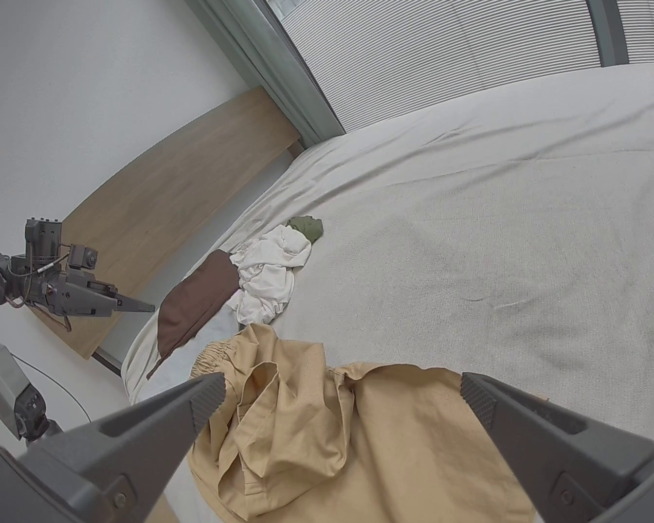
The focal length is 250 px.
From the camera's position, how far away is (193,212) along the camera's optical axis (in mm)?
996

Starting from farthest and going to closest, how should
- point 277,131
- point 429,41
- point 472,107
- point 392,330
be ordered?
point 277,131, point 429,41, point 472,107, point 392,330

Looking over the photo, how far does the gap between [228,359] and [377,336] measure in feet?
0.677

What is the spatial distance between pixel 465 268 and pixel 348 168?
606mm

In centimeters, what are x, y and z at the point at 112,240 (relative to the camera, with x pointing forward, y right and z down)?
(77.2, -79.8, -7.1)

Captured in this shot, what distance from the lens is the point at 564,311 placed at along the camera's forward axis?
7.55 inches

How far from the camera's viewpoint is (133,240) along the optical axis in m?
0.827

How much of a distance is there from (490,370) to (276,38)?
149.0cm

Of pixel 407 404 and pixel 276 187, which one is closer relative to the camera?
pixel 407 404

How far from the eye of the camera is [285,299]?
0.472 metres

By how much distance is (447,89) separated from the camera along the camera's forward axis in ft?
3.034

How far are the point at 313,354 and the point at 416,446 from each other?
145 millimetres

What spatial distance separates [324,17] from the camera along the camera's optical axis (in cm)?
91.3

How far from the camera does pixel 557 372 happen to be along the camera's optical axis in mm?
164

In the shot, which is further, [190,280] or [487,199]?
[190,280]

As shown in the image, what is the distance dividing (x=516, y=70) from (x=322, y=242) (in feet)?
3.591

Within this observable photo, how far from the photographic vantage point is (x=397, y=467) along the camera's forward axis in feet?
0.582

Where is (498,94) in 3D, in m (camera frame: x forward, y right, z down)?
(0.654, 0.587, -0.575)

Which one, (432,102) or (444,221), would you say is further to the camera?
(432,102)

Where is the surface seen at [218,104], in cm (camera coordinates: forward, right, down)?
(113.8, -58.4, -81.5)

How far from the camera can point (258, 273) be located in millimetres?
534

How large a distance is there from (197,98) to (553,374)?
1.542 meters

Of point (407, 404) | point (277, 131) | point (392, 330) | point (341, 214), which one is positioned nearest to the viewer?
point (407, 404)
